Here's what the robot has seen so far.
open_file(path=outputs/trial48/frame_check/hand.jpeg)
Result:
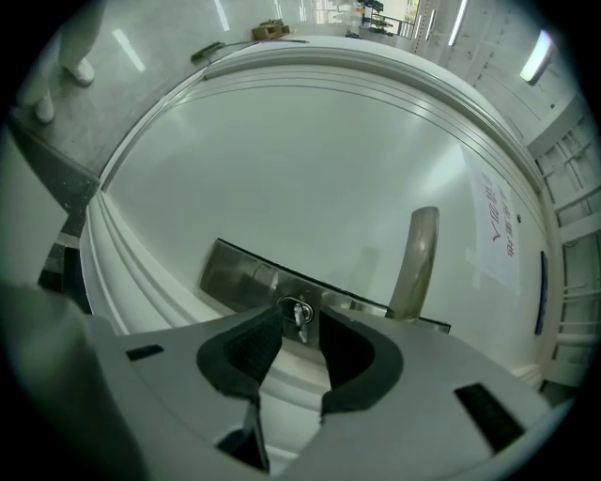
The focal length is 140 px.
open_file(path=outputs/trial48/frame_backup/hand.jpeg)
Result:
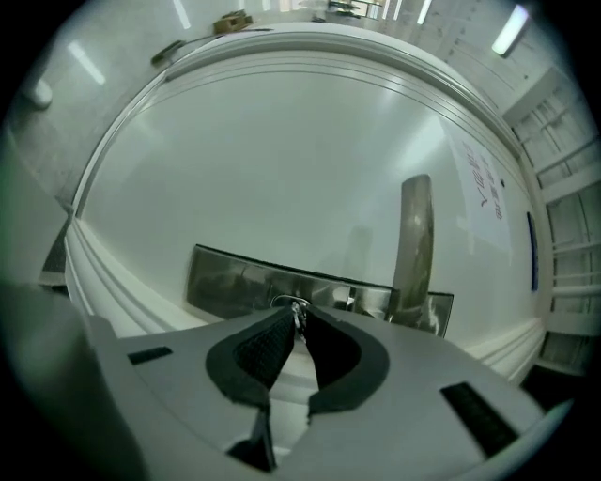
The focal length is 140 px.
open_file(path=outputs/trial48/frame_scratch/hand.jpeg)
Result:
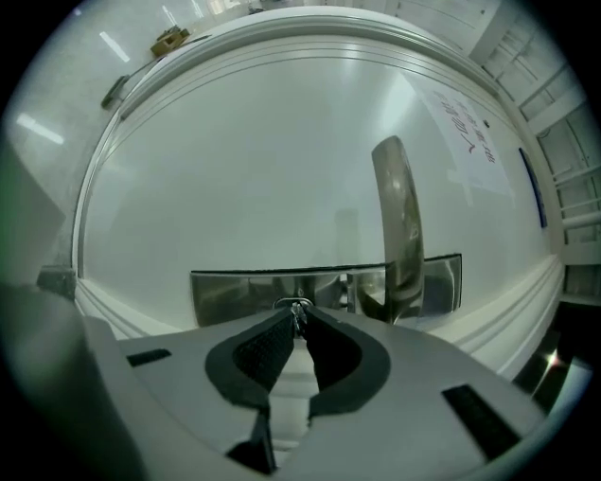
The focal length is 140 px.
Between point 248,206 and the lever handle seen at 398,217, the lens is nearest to the lever handle seen at 398,217.
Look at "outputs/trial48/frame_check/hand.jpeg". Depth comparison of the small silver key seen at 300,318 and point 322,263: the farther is point 322,263.
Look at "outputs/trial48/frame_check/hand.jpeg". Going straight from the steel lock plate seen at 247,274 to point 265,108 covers 34.5 centimeters.
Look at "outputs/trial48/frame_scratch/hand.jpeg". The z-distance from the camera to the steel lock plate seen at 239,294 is 13.3 centimeters.
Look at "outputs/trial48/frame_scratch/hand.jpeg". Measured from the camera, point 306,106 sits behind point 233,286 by 2.5 centimeters.
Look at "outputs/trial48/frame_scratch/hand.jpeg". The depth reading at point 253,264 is 14.0 centimeters.
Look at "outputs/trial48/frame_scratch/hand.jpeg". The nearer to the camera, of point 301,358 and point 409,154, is point 301,358.
